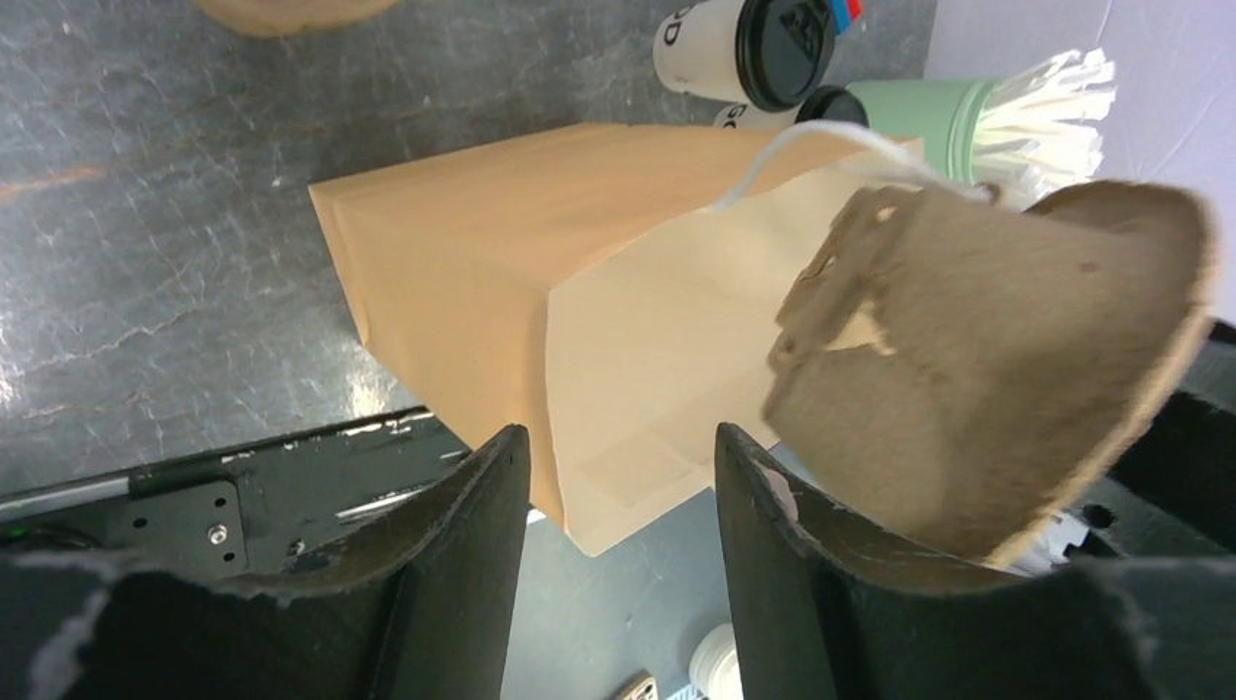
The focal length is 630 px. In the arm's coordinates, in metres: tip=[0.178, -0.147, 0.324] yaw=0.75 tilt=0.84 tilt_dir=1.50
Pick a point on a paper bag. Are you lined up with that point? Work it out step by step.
Paper bag: at (465, 263)
Going straight down, the gripper lands at: (292, 245)
Error right in the picture ≈ 0.016 m
Error up in the picture ≈ 0.020 m (measured in the arm's xy plane; from this camera angle, the point appears below the landing spot)
Picture right, in the arm's axes = (cos(yaw), sin(yaw)) = (cos(0.75), sin(0.75)) = (0.732, 0.682)
Picture up, in the arm's axes = (-sin(yaw), cos(yaw)) = (-0.682, 0.732)
Move = error right × picture right + error up × picture up = 0.016 × (0.732, 0.682) + 0.020 × (-0.682, 0.732) = (-0.002, 0.026) m
Goal = tip + move = (0.178, -0.147) + (-0.002, 0.026) = (0.176, -0.121) m
Distance to move = √((-0.002)² + 0.026²) = 0.026 m
Lined up (within 0.02 m)? 0.026 ≥ 0.02, so no
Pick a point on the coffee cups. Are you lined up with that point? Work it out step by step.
Coffee cups: at (744, 51)
Going straight down, the gripper lands at: (292, 245)
Error right in the picture ≈ 0.275 m
Error up in the picture ≈ 0.114 m
Picture right, in the arm's axes = (cos(yaw), sin(yaw)) = (cos(0.75), sin(0.75)) = (0.732, 0.682)
Picture up, in the arm's axes = (-sin(yaw), cos(yaw)) = (-0.682, 0.732)
Move = error right × picture right + error up × picture up = 0.275 × (0.732, 0.682) + 0.114 × (-0.682, 0.732) = (0.124, 0.271) m
Goal = tip + move = (0.178, -0.147) + (0.124, 0.271) = (0.302, 0.124) m
Distance to move = √(0.124² + 0.271²) = 0.298 m
Lined up (within 0.02 m)? 0.298 ≥ 0.02, so no
